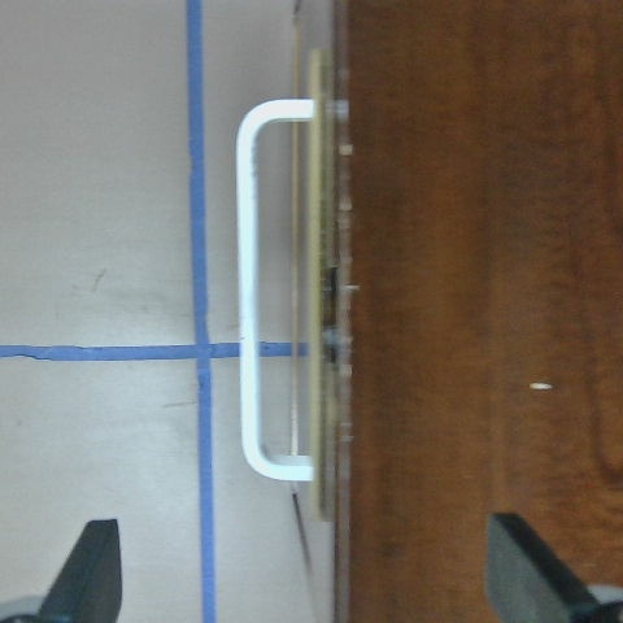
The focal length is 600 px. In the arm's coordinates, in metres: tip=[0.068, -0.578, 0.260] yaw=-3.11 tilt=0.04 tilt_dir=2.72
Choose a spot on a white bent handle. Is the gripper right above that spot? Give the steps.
White bent handle: pixel (279, 466)
Spot straight below the gripper: (259, 345)
Error right in the image: about 0.005 m
Error up in the image: about -0.038 m
Image right, in the arm's axes = (cos(yaw), sin(yaw)) = (cos(-3.11), sin(-3.11)) = (-1.000, -0.032)
Image up, in the arm's axes = (-sin(yaw), cos(yaw)) = (0.032, -1.000)
Move = error right * image right + error up * image up = 0.005 * (-1.000, -0.032) + (-0.038) * (0.032, -1.000) = (-0.006, 0.038) m
New position = tip + move = (0.068, -0.578) + (-0.006, 0.038) = (0.062, -0.540) m
Length of the move = sqrt((-0.006)^2 + 0.038^2) = 0.038 m
Lined up (within 0.02 m)? 0.038 >= 0.02, so no
